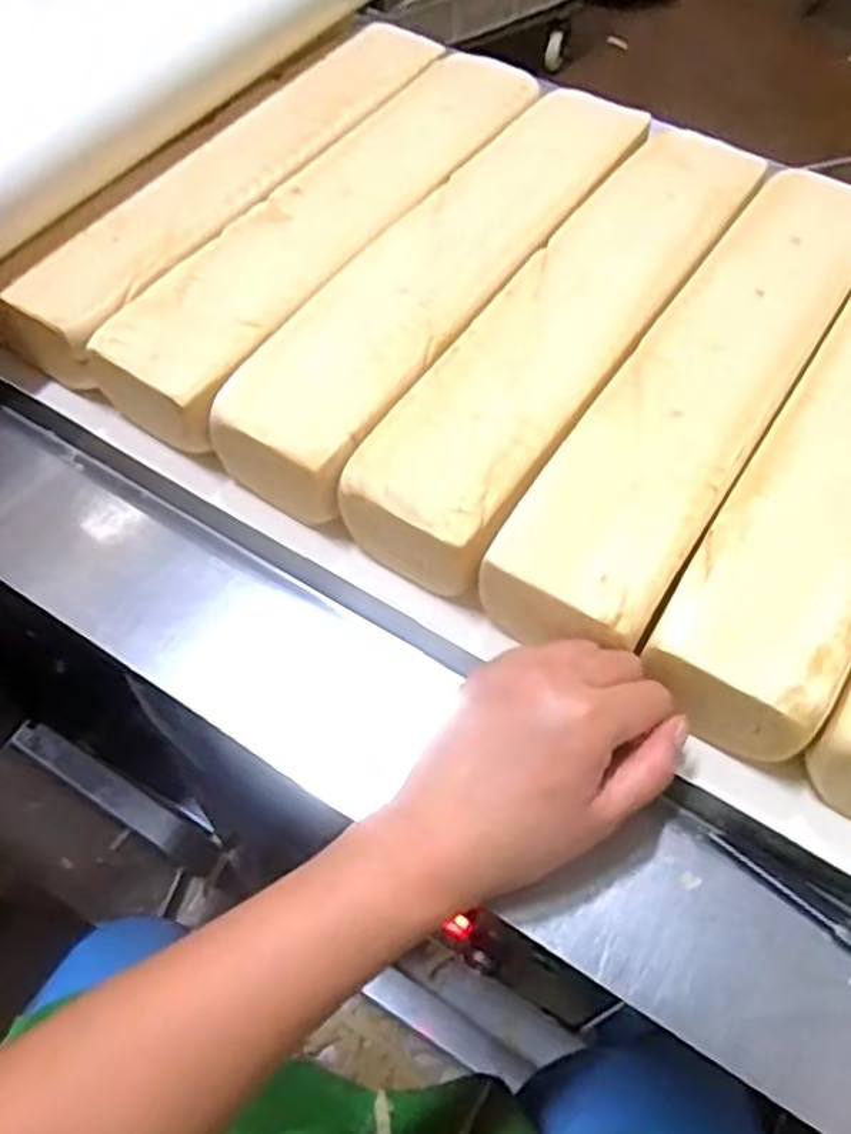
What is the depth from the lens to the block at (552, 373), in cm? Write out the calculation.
Edges: (692, 135), (384, 566)
Real size across the line of sight ~ 29.5 cm
Size in pixels = sqrt((692 - 384)**2 + (566 - 135)**2) = 530 px
Focal length ~ 880 px
Distance = focal length * real size / size in pixels = 880 * 29.5 / 530 = 49.0 cm
